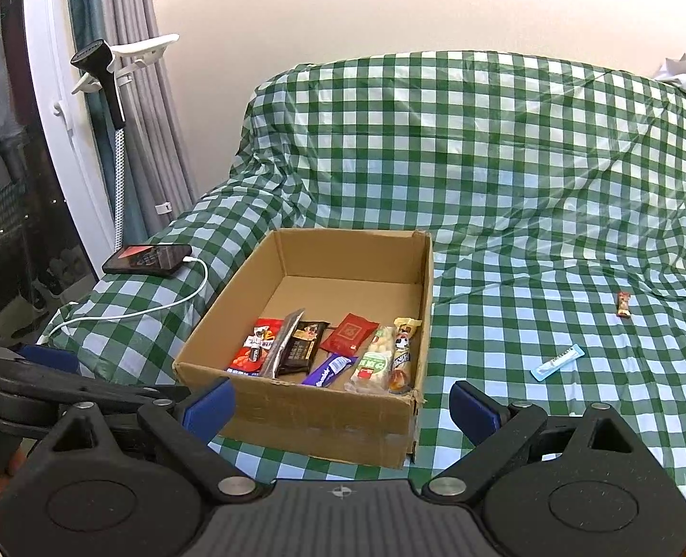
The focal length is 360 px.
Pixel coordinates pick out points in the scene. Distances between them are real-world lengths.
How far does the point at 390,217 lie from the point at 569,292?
425 mm

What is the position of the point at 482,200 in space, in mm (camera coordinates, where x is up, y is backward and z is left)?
(175, -734, -305)

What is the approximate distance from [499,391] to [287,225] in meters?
0.568

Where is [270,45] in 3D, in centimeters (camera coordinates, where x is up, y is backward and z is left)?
(67.4, -85.6, 20.6)

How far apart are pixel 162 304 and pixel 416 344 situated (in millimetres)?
357

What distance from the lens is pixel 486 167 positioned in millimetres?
716

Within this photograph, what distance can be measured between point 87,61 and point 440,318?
37.71 inches

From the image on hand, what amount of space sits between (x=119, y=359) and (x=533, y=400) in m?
0.543

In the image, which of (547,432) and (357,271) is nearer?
(547,432)

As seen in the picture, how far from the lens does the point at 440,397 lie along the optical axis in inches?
17.58

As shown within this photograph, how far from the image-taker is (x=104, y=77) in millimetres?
633

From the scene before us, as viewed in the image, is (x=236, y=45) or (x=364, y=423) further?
(x=236, y=45)

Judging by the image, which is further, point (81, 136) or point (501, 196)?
point (81, 136)

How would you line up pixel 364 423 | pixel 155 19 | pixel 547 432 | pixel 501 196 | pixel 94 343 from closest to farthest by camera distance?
pixel 547 432, pixel 364 423, pixel 94 343, pixel 501 196, pixel 155 19

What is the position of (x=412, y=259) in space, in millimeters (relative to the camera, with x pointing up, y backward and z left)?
(32, -599, -118)

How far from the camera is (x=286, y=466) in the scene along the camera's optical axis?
0.388 meters

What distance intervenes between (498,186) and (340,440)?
24.59 inches

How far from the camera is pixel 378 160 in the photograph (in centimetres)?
78.6

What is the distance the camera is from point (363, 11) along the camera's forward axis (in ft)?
2.471

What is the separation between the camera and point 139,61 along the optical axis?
65.4 centimetres

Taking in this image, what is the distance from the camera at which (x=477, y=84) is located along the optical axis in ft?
2.193

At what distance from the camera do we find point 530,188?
693 millimetres

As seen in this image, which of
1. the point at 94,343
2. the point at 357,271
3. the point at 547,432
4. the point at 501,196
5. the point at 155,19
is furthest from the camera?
the point at 155,19
